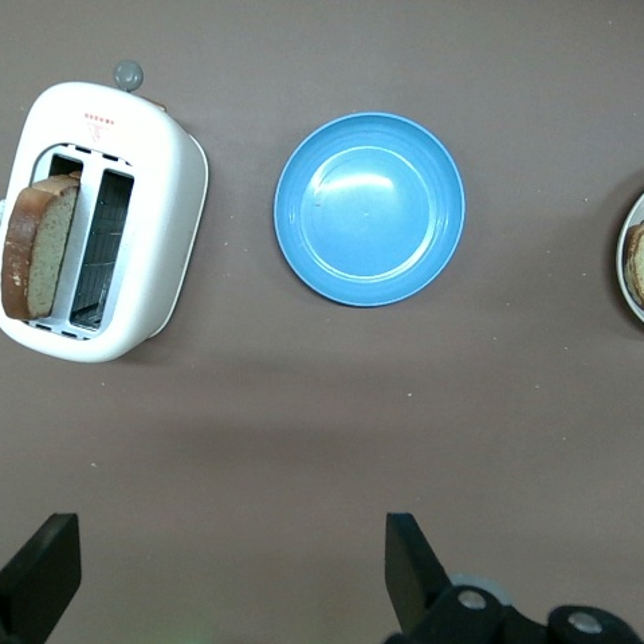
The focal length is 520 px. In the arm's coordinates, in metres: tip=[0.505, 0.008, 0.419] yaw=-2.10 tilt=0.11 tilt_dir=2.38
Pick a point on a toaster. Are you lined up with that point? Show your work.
Toaster: pixel (142, 167)
Going straight down, the gripper lands at: (267, 309)
Gap right in the image ~ -0.091 m
Gap up in the image ~ 0.139 m
Image right, in the arm's axes = (cos(yaw), sin(yaw)) = (cos(-2.10), sin(-2.10)) = (-0.505, -0.863)
Image up, in the arm's axes = (-sin(yaw), cos(yaw)) = (0.863, -0.505)
Move = gap right * image right + gap up * image up = -0.091 * (-0.505, -0.863) + 0.139 * (0.863, -0.505) = (0.166, 0.008) m
Goal = tip + move = (0.505, 0.008) + (0.166, 0.008) = (0.671, 0.016) m
Length of the move = sqrt(0.166**2 + 0.008**2) = 0.166 m
Lined up (within 0.02 m)? 0.166 >= 0.02, so no
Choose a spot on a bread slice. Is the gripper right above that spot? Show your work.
Bread slice: pixel (38, 231)
Going straight down, the gripper lands at: (267, 309)
Gap right in the image ~ -0.150 m
Gap up in the image ~ 0.092 m
Image right, in the arm's axes = (cos(yaw), sin(yaw)) = (cos(-2.10), sin(-2.10)) = (-0.505, -0.863)
Image up, in the arm's axes = (-sin(yaw), cos(yaw)) = (0.863, -0.505)
Move = gap right * image right + gap up * image up = -0.150 * (-0.505, -0.863) + 0.092 * (0.863, -0.505) = (0.155, 0.083) m
Goal = tip + move = (0.505, 0.008) + (0.155, 0.083) = (0.660, 0.091) m
Length of the move = sqrt(0.155**2 + 0.083**2) = 0.176 m
Lined up (within 0.02 m)? 0.176 >= 0.02, so no
